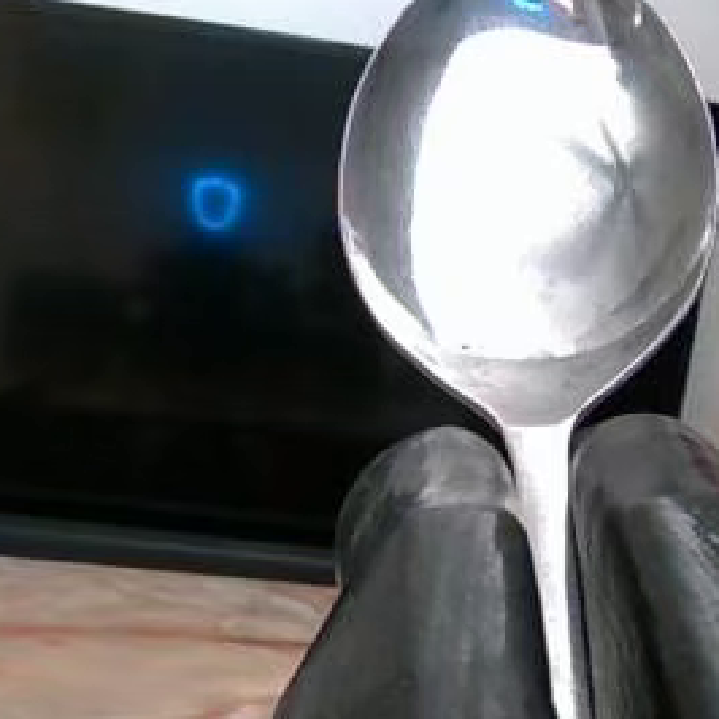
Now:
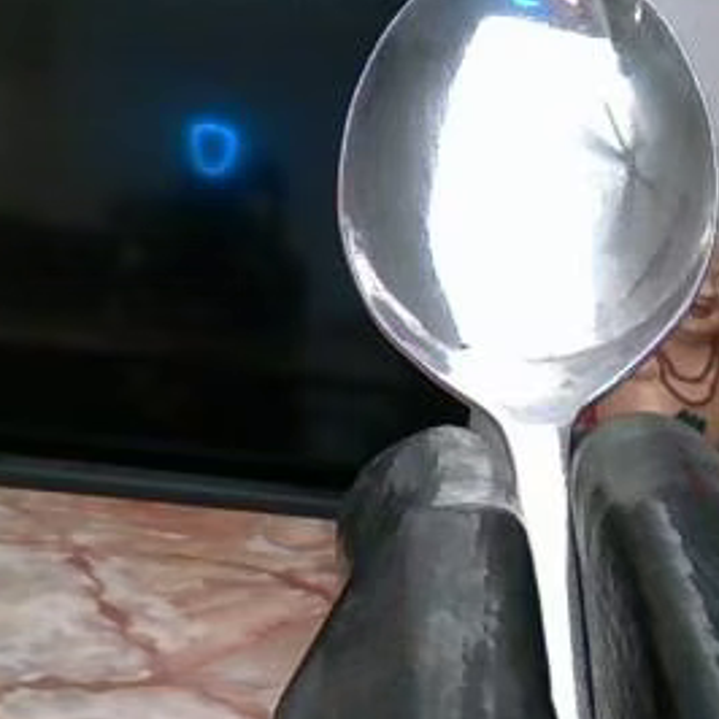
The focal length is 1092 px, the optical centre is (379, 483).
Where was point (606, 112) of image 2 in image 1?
moved
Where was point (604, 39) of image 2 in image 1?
moved
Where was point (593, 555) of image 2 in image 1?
on the gripper
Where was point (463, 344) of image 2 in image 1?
moved
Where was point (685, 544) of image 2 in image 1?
on the gripper
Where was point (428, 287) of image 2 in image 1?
moved
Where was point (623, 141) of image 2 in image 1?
moved
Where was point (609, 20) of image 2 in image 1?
moved
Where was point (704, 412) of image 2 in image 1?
out of view
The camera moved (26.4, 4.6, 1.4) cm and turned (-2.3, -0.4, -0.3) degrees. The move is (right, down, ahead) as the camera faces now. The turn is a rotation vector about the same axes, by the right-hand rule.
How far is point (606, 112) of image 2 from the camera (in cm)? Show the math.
Same point in image 1: it moved, so can't triangulate
Depth by eye ≈ 11.7 cm
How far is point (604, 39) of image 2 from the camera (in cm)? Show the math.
Same point in image 1: it moved, so can't triangulate
Depth by eye ≈ 11.7 cm
